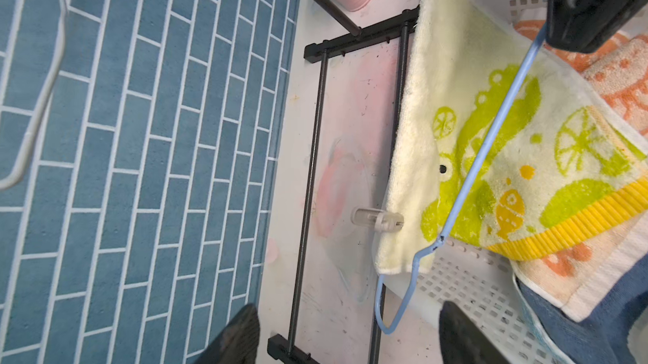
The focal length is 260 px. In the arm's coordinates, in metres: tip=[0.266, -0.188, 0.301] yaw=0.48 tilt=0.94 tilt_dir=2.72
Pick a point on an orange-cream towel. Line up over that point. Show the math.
Orange-cream towel: at (633, 79)
Going straight down, the gripper lands at: (496, 250)
Error right in the picture ≈ 0.114 m
Error up in the picture ≈ 0.126 m
Picture right, in the arm's axes = (cos(yaw), sin(yaw)) = (cos(0.48), sin(0.48)) = (0.887, 0.462)
Picture up, in the arm's axes = (-sin(yaw), cos(yaw)) = (-0.462, 0.887)
Move = error right * picture right + error up * picture up = 0.114 * (0.887, 0.462) + 0.126 * (-0.462, 0.887) = (0.043, 0.164) m
Target = tip + move = (0.266, -0.188) + (0.043, 0.164) = (0.309, -0.024) m
Distance to move = sqrt(0.043^2 + 0.164^2) = 0.170 m
Lined up before the move (within 0.02 m)? 0.170 >= 0.02, so no
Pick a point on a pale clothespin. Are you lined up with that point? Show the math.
Pale clothespin: at (377, 221)
Going straight down, the gripper lands at: (496, 250)
Error right in the picture ≈ -0.074 m
Error up in the picture ≈ 0.026 m
Picture right, in the arm's axes = (cos(yaw), sin(yaw)) = (cos(0.48), sin(0.48)) = (0.887, 0.462)
Picture up, in the arm's axes = (-sin(yaw), cos(yaw)) = (-0.462, 0.887)
Move = error right * picture right + error up * picture up = -0.074 * (0.887, 0.462) + 0.026 * (-0.462, 0.887) = (-0.078, -0.011) m
Target = tip + move = (0.266, -0.188) + (-0.078, -0.011) = (0.188, -0.199) m
Distance to move = sqrt((-0.078)^2 + (-0.011)^2) = 0.079 m
Lined up (within 0.02 m)? 0.079 >= 0.02, so no
